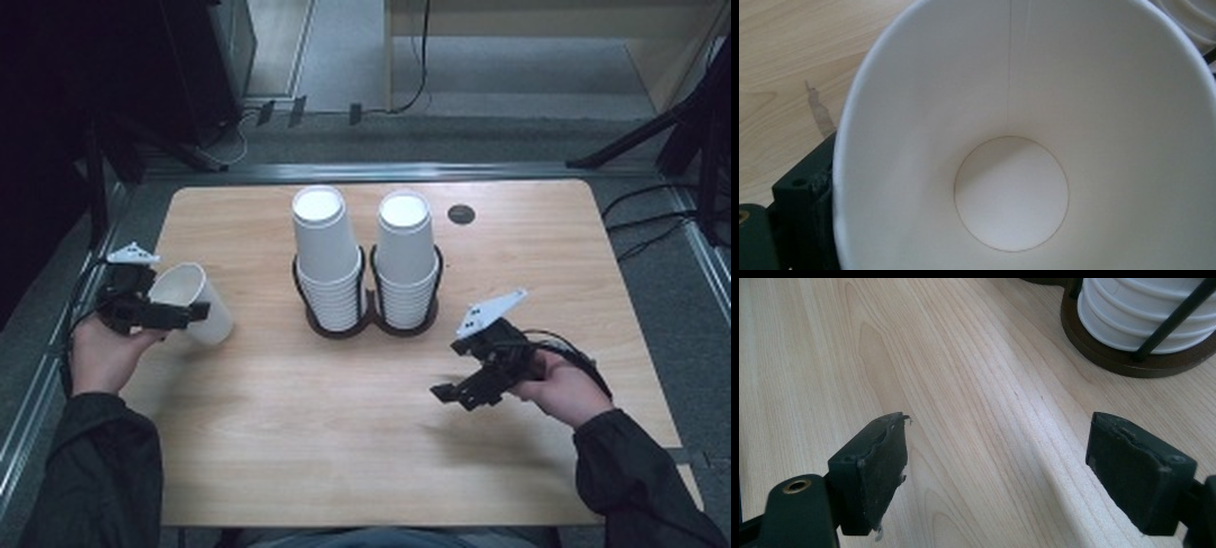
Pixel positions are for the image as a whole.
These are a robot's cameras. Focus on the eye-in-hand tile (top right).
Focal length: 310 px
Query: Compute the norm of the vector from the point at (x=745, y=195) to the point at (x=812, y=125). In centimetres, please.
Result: ~5.3 cm
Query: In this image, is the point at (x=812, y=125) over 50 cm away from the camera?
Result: no
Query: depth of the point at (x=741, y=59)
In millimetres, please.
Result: ~203 mm
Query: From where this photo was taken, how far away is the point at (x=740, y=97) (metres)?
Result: ~0.193 m
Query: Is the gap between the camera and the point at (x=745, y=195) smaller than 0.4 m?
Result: yes
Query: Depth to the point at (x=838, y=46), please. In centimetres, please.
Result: ~21.4 cm
